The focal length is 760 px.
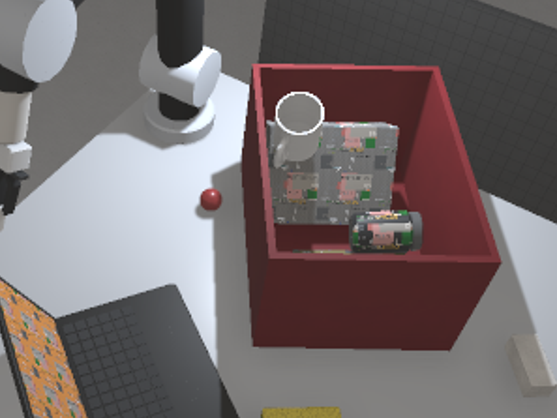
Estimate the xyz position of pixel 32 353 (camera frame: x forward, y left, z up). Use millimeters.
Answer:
(959, 321, -190)

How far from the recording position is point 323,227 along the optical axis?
132.9 centimetres

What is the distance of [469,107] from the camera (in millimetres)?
1778

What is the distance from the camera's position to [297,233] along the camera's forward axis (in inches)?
51.71

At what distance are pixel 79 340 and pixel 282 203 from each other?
0.400 metres

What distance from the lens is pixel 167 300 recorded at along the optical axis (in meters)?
1.176

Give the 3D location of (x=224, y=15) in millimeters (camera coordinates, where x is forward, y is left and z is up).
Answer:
(2793, 200, 695)

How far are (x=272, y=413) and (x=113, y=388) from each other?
23.0 centimetres

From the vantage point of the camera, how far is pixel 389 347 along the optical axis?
1.180 meters

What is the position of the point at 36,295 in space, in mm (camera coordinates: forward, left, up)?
(1165, 383, -137)

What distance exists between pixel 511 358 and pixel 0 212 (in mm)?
776

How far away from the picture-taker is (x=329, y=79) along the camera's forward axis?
1.283 m

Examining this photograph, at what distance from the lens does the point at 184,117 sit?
55.74 inches

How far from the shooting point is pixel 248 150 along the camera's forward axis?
1.284 metres

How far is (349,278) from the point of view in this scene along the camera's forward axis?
103.8cm
